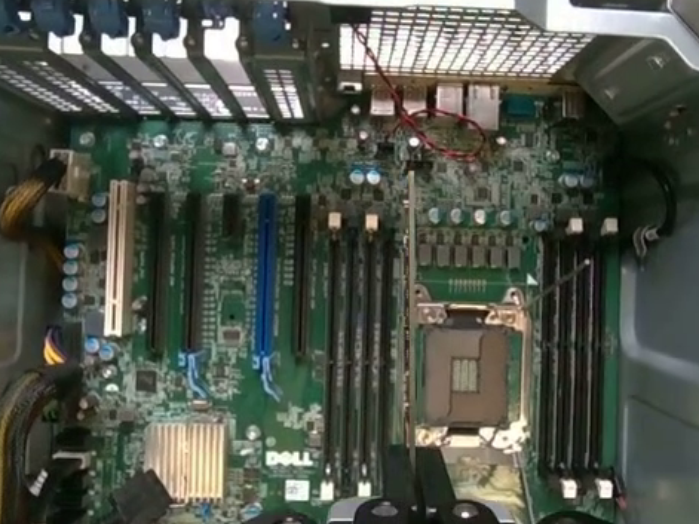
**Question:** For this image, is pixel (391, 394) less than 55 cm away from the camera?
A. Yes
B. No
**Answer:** A

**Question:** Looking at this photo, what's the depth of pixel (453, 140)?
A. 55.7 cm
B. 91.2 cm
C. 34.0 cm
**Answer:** C

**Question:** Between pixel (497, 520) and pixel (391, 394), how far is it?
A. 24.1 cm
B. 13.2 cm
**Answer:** A

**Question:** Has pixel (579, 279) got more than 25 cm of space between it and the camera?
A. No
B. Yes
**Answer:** B

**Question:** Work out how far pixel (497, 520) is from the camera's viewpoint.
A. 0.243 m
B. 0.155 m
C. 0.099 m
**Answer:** C

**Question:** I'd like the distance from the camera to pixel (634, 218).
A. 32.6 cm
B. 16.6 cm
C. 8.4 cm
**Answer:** A

